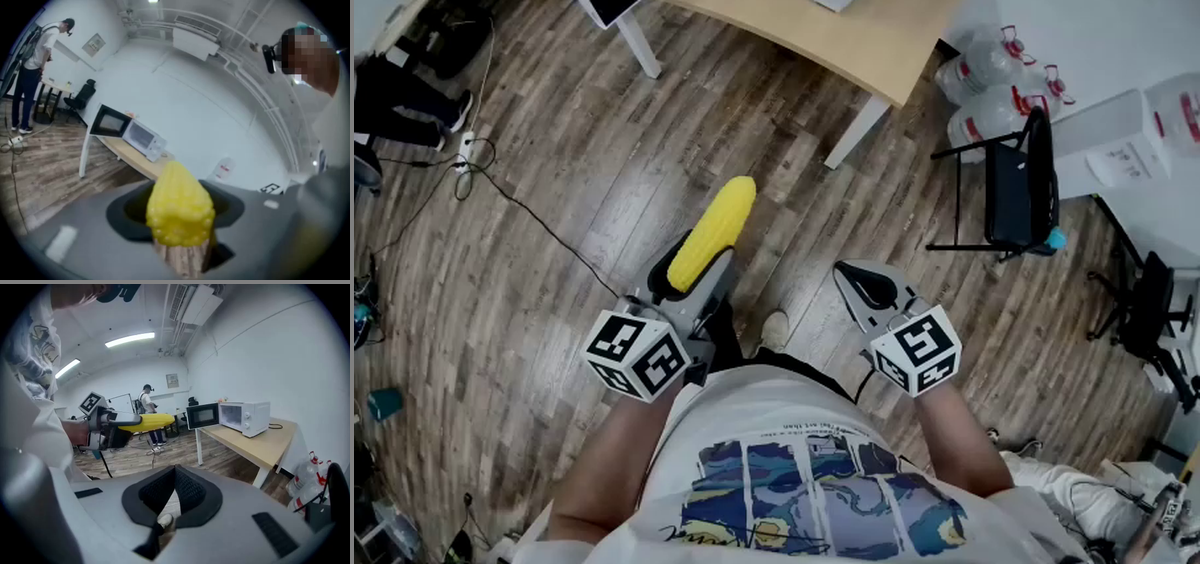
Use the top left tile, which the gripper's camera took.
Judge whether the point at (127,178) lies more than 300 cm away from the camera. Nope.
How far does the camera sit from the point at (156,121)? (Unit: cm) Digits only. 155.8
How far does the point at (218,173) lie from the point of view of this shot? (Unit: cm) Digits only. 145.7
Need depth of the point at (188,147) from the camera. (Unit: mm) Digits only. 1571
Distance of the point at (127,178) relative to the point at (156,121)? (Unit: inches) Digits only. 46.1
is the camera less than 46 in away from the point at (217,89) Nope.
